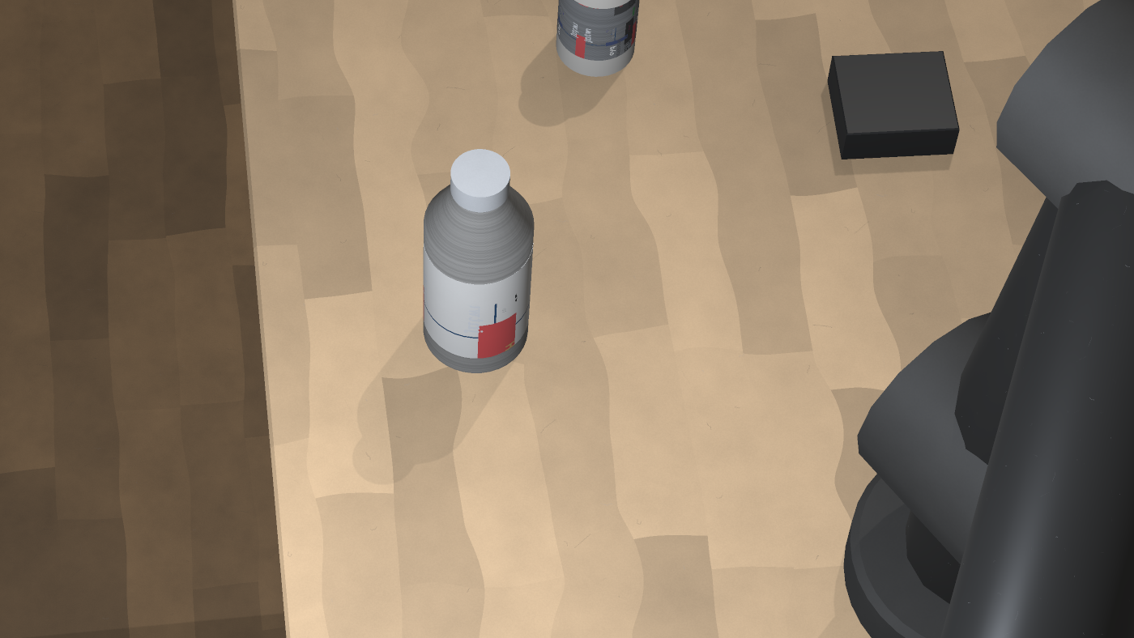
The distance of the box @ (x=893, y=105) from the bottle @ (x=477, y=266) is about 30 cm.
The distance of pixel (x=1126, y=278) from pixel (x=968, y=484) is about 21 cm.
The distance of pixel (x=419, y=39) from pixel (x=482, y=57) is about 4 cm.
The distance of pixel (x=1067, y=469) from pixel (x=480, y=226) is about 41 cm.
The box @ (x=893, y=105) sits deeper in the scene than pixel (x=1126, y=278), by 46 cm.
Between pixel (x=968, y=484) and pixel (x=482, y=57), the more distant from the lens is pixel (x=482, y=57).
